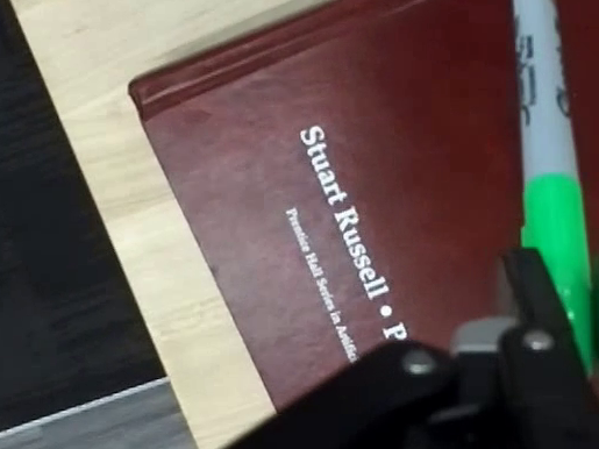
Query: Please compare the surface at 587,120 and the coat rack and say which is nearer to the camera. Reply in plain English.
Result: I can't see the coat rack here.
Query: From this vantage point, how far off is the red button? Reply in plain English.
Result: I can't answer that: there isn't a red button in the photo.
